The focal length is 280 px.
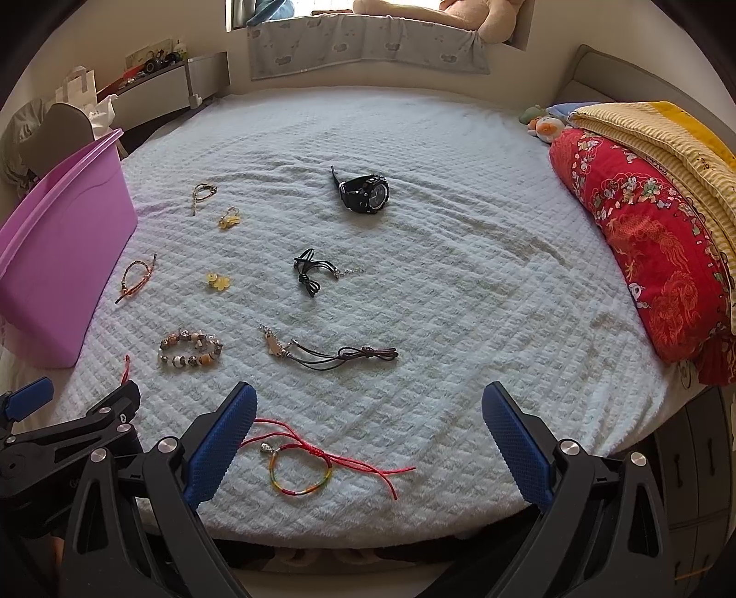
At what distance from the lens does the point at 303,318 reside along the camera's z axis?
279 millimetres

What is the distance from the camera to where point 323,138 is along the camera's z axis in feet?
1.813

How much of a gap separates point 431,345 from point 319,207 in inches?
10.08

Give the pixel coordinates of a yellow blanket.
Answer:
(667,138)

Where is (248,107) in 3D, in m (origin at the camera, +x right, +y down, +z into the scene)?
(-0.452, -0.771, 0.774)

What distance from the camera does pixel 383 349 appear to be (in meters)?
0.265

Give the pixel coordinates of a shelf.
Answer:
(170, 78)

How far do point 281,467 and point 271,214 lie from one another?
0.329m

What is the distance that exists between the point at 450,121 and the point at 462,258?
69.3 centimetres

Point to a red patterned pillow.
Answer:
[644,239]

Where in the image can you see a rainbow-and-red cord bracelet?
[301,474]

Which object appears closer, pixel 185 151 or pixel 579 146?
pixel 579 146

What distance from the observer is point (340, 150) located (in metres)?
0.520

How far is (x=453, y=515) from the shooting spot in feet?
0.622

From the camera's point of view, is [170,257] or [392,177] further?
[392,177]

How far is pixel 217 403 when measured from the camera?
22.1 centimetres

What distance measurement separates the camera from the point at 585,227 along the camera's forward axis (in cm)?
45.1

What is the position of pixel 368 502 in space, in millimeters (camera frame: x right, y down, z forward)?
(-1, 150, 189)

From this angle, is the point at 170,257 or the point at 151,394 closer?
the point at 151,394

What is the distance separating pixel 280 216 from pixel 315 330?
198mm

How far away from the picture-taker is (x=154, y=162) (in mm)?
516
